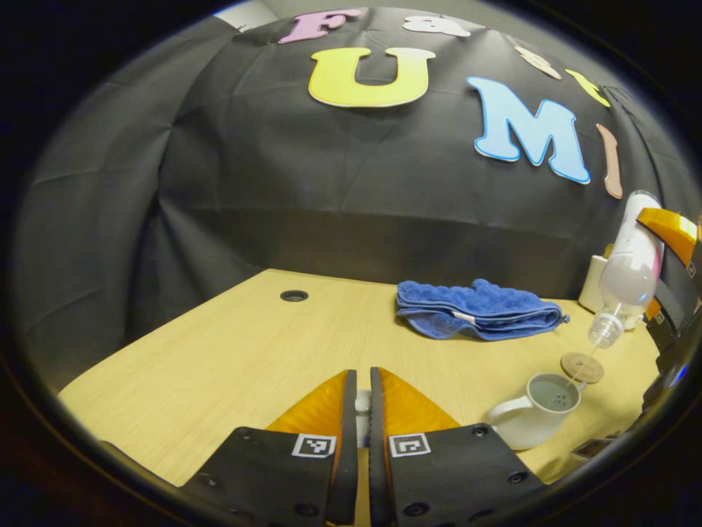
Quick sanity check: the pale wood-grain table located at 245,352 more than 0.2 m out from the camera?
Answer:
yes
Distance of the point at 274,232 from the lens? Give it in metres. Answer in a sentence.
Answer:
From the lens, the point at 274,232 is about 0.575 m away.
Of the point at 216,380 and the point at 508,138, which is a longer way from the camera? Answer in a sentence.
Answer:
Of the point at 216,380 and the point at 508,138, the more remote from the camera is the point at 508,138.
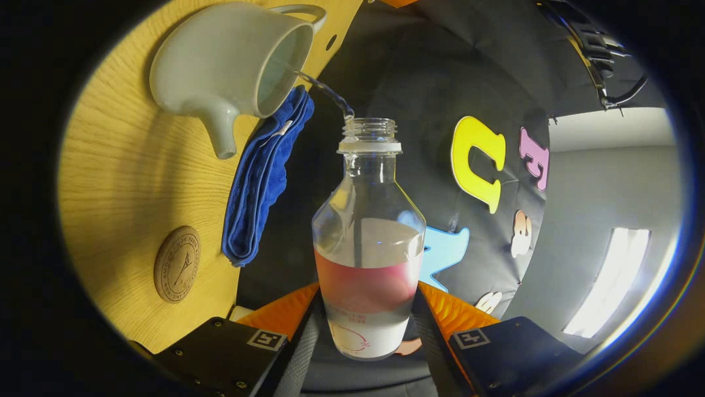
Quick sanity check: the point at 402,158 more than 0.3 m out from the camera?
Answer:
yes
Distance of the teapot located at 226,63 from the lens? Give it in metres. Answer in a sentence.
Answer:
From the lens, the teapot located at 226,63 is about 0.048 m away.
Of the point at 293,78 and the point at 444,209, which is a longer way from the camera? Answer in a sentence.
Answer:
Of the point at 293,78 and the point at 444,209, the more remote from the camera is the point at 444,209.
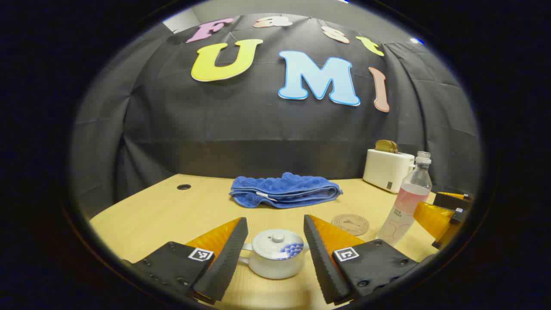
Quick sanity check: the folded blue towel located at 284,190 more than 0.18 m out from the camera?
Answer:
yes
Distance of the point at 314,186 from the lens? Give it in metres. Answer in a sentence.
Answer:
From the lens, the point at 314,186 is about 0.429 m away.
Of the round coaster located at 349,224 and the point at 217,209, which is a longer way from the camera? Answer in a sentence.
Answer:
Of the round coaster located at 349,224 and the point at 217,209, the more remote from the camera is the point at 217,209.
